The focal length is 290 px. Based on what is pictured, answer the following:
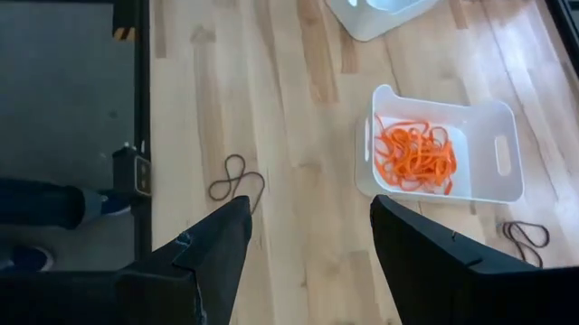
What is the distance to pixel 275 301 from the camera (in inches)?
14.25

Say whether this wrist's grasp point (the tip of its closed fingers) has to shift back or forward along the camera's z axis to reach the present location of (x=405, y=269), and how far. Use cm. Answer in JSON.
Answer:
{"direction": "back", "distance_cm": 2.7}

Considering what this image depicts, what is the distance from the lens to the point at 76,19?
1.348 m

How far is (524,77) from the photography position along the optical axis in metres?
0.506

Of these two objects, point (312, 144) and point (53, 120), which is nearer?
point (312, 144)

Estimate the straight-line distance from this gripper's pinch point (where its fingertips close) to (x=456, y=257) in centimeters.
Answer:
5.3

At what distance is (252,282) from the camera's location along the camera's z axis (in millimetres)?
365

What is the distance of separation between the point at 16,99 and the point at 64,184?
1.408 feet

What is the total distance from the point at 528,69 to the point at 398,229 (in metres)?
0.608

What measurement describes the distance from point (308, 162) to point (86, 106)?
4.067ft

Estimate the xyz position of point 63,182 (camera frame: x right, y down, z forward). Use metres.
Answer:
(-0.884, 0.084, 1.149)

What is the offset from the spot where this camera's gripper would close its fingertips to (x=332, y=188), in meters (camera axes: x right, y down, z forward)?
(0.051, 0.019, 0.301)

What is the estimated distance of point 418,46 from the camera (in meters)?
0.496

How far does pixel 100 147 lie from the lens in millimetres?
1207

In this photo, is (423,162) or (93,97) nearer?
(423,162)

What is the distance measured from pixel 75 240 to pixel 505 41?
4.660 feet

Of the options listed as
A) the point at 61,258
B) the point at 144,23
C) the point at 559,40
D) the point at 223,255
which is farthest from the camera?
the point at 61,258

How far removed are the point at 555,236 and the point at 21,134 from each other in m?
1.665

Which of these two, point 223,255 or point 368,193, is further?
point 368,193

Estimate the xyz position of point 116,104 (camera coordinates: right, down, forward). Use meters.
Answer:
(-0.746, -0.249, 1.268)

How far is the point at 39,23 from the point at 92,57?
28.6 centimetres

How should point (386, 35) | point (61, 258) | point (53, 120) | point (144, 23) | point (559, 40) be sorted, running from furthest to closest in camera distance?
point (53, 120), point (61, 258), point (559, 40), point (386, 35), point (144, 23)

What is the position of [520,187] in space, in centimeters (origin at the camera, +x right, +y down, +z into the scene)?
(28.4, 3.2, 35.6)

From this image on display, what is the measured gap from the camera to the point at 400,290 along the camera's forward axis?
0.086 metres

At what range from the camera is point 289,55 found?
1.506 ft

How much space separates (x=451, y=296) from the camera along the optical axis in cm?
6.4

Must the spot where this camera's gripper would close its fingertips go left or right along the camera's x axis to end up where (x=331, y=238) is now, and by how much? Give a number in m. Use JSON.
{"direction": "right", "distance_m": 0.047}
